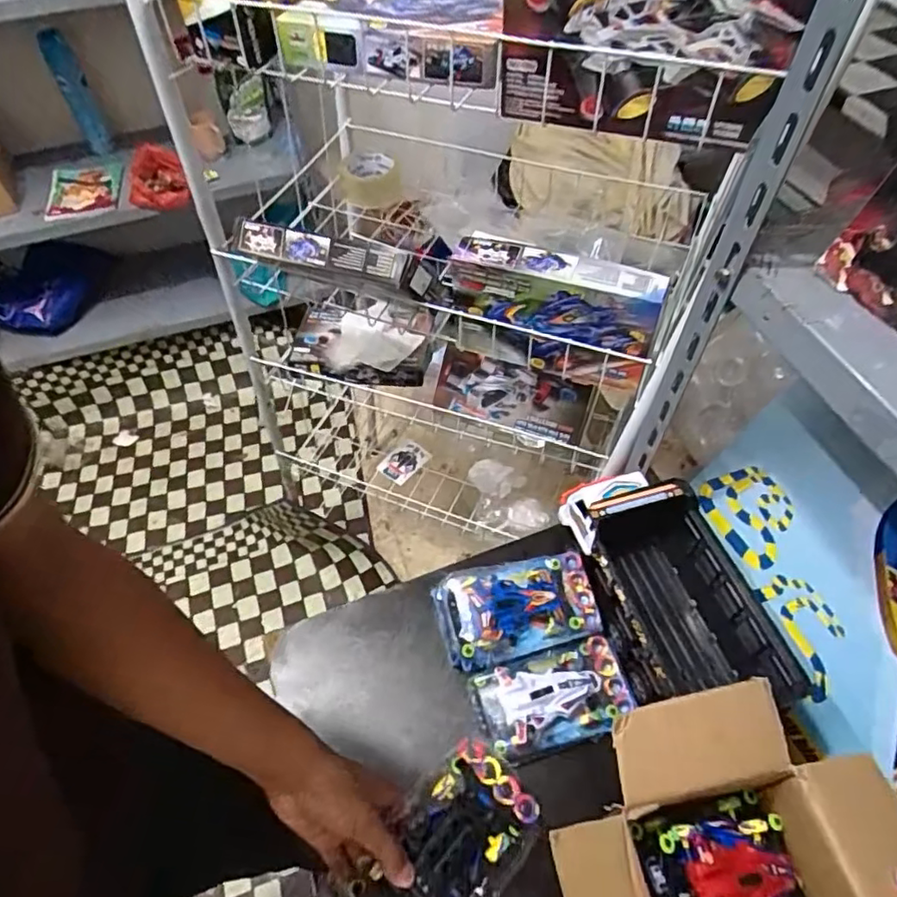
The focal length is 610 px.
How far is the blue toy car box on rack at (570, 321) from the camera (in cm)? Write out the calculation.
Edge pixels: (446, 280), (654, 327)
Physical span ≈ 24.8 cm
Span in pixels = √((654 − 446)² + (327 − 280)²) = 213 px
Depth = focal length × physical span ÷ span in pixels = 610 × 24.8 ÷ 213 = 71.0 cm
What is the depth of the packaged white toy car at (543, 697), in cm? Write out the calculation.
Edge pixels: (483, 723), (623, 678)
Physical span ≈ 16.4 cm
Span in pixels = √((623 − 483)² + (723 − 678)²) = 147 px
Depth = focal length × physical span ÷ span in pixels = 610 × 16.4 ÷ 147 = 68.1 cm
